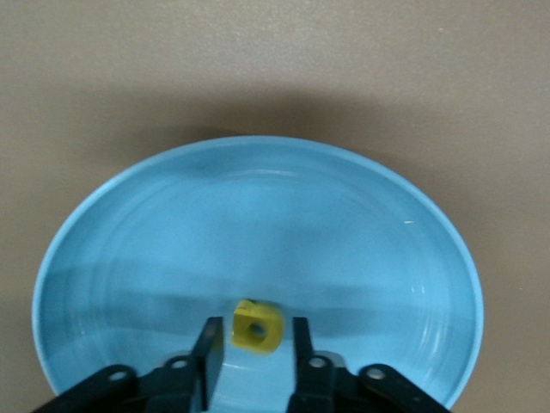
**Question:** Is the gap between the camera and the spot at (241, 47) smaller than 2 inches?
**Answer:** no

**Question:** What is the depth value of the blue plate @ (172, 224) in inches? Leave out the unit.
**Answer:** 5.6

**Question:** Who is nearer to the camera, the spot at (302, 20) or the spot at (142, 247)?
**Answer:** spot at (302, 20)

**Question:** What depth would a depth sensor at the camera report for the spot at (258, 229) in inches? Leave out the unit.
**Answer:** 5.8

